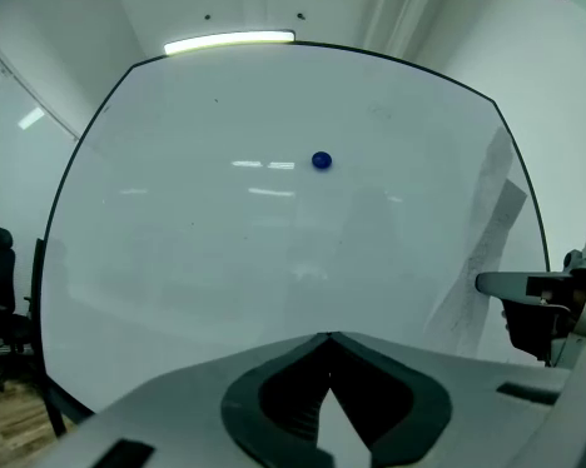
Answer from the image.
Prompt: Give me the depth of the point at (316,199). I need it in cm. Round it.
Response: 25 cm

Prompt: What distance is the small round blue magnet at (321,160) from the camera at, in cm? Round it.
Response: 26 cm

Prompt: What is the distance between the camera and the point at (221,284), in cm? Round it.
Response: 23 cm

